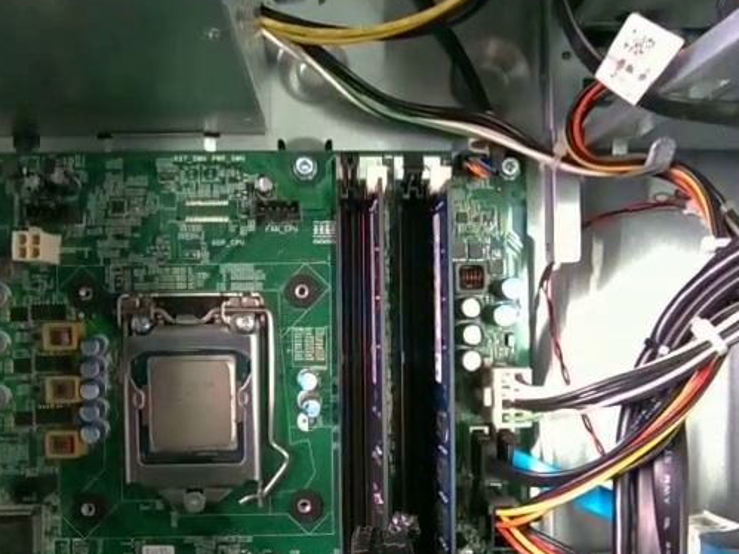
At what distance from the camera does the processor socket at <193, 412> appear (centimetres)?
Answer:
Roughly 19.9 centimetres.
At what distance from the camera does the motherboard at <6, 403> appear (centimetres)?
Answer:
Roughly 20.2 centimetres.
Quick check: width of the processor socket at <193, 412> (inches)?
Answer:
I'd say 1.2 inches.
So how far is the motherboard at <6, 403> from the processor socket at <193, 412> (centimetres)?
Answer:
About 6.6 centimetres, straight-line.
